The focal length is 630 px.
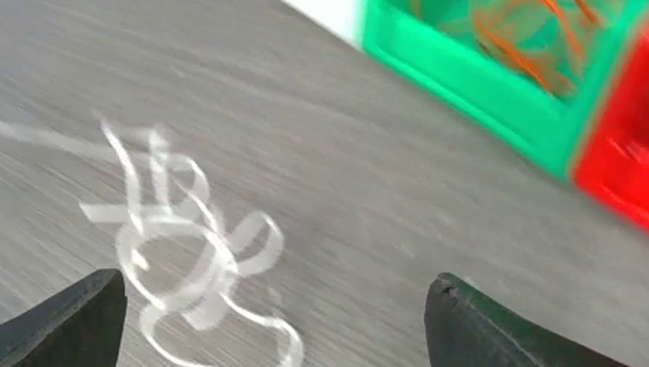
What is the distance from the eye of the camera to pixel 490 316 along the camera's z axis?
0.111 meters

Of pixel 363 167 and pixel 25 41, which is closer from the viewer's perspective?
pixel 363 167

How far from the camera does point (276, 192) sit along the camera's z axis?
1.133 ft

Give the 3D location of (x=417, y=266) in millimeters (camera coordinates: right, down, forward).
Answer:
(43, 39, 297)

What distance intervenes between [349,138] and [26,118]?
27.7 cm

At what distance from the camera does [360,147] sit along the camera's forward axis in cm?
33.2

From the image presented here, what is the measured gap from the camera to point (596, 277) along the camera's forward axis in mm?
263

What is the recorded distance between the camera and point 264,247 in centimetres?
33.6

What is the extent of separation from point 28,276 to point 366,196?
24.6 centimetres

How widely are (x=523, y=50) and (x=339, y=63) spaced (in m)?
0.100

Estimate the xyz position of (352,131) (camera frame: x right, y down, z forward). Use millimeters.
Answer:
(14, -27, 338)

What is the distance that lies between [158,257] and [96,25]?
20.7cm

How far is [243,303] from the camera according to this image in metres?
0.330

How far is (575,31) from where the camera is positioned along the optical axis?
0.292 meters

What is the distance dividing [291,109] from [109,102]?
5.92 inches

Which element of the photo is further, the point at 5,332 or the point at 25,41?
the point at 25,41

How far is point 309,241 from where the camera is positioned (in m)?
0.326

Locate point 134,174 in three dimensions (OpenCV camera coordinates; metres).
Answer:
(-0.123, -0.005, 0.398)

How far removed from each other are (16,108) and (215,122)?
0.201 m

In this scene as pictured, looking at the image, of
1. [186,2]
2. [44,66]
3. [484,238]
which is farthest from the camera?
[44,66]

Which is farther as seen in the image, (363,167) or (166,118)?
(166,118)

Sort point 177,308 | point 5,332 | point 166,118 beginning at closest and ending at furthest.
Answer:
1. point 5,332
2. point 177,308
3. point 166,118

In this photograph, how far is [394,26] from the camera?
0.968ft
